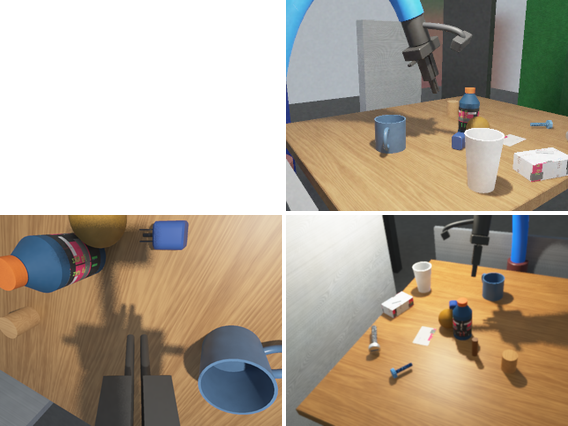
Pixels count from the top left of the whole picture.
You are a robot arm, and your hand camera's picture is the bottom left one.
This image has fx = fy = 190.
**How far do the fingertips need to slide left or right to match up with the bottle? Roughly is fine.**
Left: 9 cm

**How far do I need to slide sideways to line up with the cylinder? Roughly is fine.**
Left: 21 cm

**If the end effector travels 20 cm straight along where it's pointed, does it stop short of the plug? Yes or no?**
No

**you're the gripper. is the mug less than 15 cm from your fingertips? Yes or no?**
No

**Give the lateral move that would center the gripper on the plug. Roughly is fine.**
Right: 3 cm

